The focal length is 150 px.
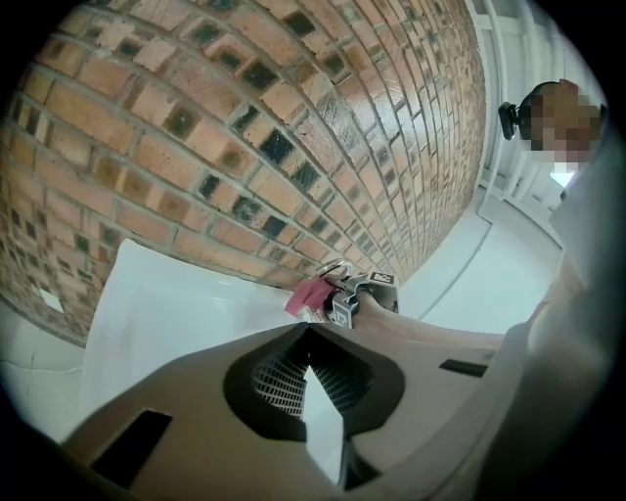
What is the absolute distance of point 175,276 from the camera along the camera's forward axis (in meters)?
0.236

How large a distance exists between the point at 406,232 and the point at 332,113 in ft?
2.096

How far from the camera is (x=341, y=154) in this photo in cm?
27.5

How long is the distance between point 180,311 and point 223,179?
26.2 cm

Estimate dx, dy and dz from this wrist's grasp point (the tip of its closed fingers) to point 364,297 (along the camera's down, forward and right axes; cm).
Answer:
(4.8, 16.3, 9.9)

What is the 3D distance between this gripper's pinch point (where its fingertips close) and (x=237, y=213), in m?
0.240

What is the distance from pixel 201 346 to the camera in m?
0.212

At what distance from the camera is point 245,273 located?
359mm

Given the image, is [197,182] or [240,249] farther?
[240,249]

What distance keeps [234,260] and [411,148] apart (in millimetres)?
580

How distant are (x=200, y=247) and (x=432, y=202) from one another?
0.959 meters

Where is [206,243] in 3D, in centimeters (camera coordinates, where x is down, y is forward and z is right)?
(-0.8, 26.3, -21.0)

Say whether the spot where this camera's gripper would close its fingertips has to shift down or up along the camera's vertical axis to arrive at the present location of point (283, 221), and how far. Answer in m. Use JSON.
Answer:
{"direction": "up", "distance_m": 0.109}

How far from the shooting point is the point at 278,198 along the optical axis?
27.9cm

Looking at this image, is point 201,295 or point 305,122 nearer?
point 305,122

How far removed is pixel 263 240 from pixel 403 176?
46.2 centimetres

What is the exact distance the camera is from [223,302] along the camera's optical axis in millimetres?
303

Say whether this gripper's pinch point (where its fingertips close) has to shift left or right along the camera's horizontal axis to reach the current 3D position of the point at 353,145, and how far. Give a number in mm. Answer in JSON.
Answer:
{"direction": "right", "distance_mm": 85}

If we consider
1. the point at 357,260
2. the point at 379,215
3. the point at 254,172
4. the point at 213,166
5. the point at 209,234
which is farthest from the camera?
the point at 357,260

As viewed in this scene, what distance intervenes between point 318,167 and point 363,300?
27.9cm

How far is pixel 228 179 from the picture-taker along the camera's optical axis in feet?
0.708

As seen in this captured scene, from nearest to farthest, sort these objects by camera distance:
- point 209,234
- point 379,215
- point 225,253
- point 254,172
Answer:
point 254,172 → point 209,234 → point 225,253 → point 379,215

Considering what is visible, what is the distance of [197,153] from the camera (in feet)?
0.551

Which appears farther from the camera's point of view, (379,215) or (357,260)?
(357,260)

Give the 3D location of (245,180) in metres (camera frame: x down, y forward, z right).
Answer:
(-0.115, 0.231, -0.111)

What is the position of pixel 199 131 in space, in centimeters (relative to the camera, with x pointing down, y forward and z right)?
(-16.9, 15.0, -16.2)

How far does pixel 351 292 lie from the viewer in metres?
0.288
